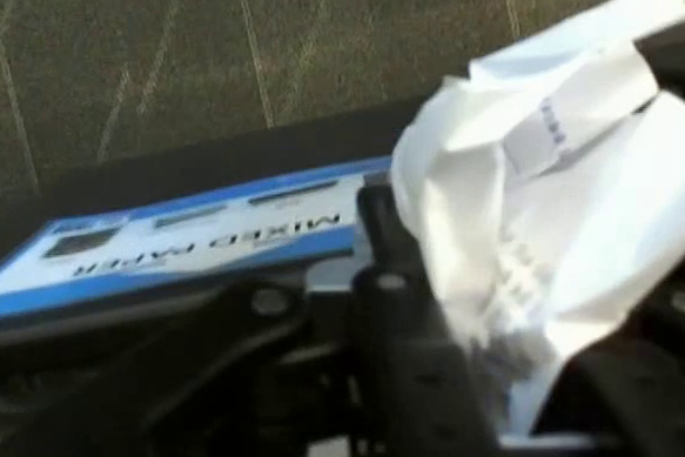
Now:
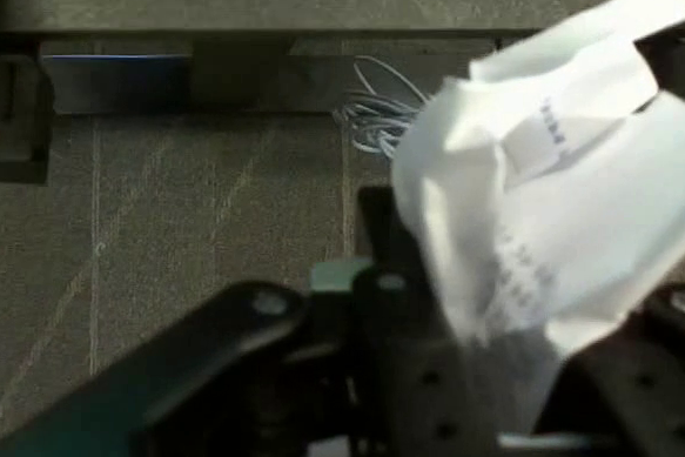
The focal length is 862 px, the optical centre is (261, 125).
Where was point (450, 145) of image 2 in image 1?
moved
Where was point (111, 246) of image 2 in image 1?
out of view
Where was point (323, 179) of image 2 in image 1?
out of view
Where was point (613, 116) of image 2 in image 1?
moved
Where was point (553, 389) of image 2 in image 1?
on the gripper
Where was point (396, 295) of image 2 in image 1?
on the gripper
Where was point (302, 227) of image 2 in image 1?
out of view
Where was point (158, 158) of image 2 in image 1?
out of view
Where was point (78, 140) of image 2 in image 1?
out of view
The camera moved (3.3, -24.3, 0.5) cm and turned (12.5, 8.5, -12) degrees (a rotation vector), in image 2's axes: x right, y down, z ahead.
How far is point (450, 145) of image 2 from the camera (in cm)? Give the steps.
Match in image 1: it moved, so can't triangulate
Estimated depth ≈ 13.4 cm
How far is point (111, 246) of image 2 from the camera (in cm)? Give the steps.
Match in image 1: out of view, so can't triangulate
Estimated depth ≈ 102.2 cm
